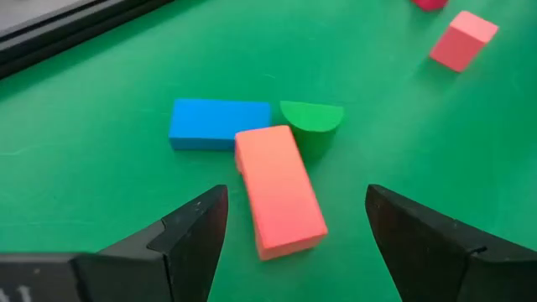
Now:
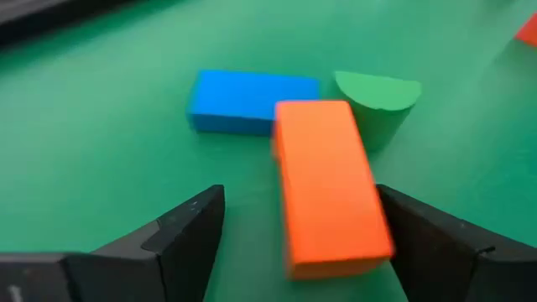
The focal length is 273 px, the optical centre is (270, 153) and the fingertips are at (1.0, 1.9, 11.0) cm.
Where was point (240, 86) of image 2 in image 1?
[208, 113]
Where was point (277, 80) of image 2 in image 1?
[237, 106]
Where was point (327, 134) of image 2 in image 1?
[274, 153]
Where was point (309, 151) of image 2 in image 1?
[262, 167]
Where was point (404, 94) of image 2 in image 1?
[331, 117]
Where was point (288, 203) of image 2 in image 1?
[250, 206]
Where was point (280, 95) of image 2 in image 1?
[239, 120]
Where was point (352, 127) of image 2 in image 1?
[292, 147]
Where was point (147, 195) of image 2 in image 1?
[140, 203]
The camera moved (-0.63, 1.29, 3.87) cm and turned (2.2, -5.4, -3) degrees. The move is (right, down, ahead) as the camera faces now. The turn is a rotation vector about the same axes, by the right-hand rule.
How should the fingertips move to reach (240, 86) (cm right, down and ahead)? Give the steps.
Match in image 1: (208, 113)
Lens distortion: small
Without the rotation = (208, 113) rotated by (-2.2, 5.4, 3) degrees = (237, 122)
Parallax in y = 122 - 86 = 36 px
Pixels from centre = 122 - 153 = -31 px
Depth = (focal length × move down - pixels from centre × move ahead) / parallax = (273 × 1.29 - (-31) × 3.87) / 36 = (352.17 - (-119.97)) / 36 = 472.14 / 36 = 13.1 cm
Right of the camera = (x - centre x) × depth / focal length = (240 - 270) × 13.1 / 273 = -1.4 cm
Down from the camera = (y - centre y) × depth / focal length = (86 - 153) × 13.1 / 273 = -3.2 cm
From the fingertips = (right, down, depth) - fingertips = (-1.4, -3.2, 13.1) - (1.0, 1.9, 11.0) = (-2.4, -5.1, 2.1) cm
Is that point where the fingertips would close? no
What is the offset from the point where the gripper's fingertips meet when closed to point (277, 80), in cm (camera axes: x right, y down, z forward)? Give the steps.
Match in image 1: (237, 106)
Lens distortion: small
Without the rotation = (237, 106) rotated by (-2.2, 5.4, 3) degrees = (265, 116)
Parallax in y = 116 - 80 = 36 px
Pixels from centre = 116 - 153 = -37 px
Depth = (focal length × move down - pixels from centre × move ahead) / parallax = (273 × 1.29 - (-37) × 3.87) / 36 = (352.17 - (-143.19)) / 36 = 495.36 / 36 = 13.8 cm
Right of the camera = (x - centre x) × depth / focal length = (277 - 270) × 13.8 / 273 = 0.4 cm
Down from the camera = (y - centre y) × depth / focal length = (80 - 153) × 13.8 / 273 = -3.7 cm
From the fingertips = (right, down, depth) - fingertips = (0.4, -3.7, 13.8) - (1.0, 1.9, 11.0) = (-0.6, -5.6, 2.8) cm
Is that point where the fingertips would close? no
